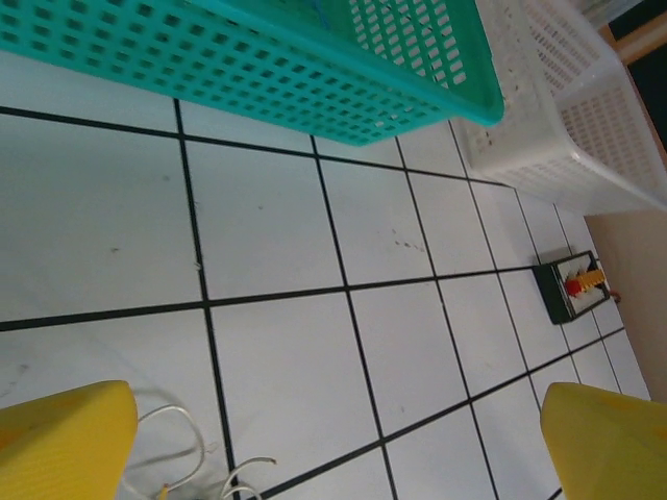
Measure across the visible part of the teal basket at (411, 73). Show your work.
True span ~ 25.2 cm
Edge pixels: (84, 72), (494, 72)
Span in pixels = 494 - 84 = 410 px
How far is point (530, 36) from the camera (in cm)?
36.9
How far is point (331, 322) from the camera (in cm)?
26.5
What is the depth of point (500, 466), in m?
0.32
